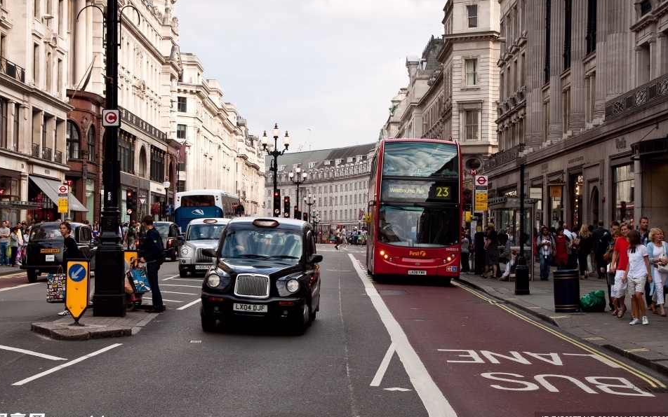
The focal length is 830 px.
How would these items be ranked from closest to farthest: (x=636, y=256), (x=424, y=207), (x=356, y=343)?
(x=356, y=343) → (x=636, y=256) → (x=424, y=207)

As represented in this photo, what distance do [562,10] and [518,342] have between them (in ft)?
103

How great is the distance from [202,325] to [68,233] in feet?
12.4

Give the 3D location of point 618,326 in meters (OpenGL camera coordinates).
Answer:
(5.24, -2.17, -15.31)

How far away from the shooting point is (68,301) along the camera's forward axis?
13033mm

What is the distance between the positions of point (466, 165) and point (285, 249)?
188ft

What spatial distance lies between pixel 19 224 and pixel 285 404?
31300mm

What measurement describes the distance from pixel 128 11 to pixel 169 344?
5897 cm

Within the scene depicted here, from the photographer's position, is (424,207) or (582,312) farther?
(424,207)

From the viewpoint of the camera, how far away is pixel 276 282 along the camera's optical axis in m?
13.1

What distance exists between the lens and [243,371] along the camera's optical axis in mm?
9785

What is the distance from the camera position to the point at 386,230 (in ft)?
85.3

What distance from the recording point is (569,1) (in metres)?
40.9

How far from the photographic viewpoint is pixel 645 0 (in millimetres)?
30112

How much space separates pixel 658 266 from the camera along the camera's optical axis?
17.0 meters

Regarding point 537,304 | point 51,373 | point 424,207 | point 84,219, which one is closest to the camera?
point 51,373

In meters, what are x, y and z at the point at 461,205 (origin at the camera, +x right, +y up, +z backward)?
(3.93, 0.09, -25.66)

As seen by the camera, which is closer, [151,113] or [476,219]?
[476,219]

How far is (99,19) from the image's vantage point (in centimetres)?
6092

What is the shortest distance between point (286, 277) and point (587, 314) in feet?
24.1

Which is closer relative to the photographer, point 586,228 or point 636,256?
point 636,256

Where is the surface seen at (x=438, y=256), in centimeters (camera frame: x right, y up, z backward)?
(324, -147, -2572)

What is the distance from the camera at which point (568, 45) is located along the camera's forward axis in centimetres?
4099
